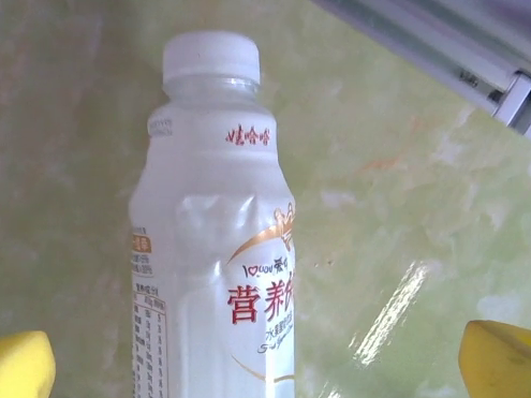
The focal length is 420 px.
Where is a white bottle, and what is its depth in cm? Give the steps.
Position in the image: (207, 280)
Endpoints: (132, 235), (291, 235)
Apparent span = 291 - 132 = 159 px
Actual span ≈ 6.0 cm
Distance from the camera = focal length × actual span / apparent span = 420 × 6.0 / 159 = 15.8 cm
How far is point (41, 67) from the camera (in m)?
0.21
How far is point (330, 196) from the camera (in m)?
0.21
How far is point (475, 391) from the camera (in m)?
0.09
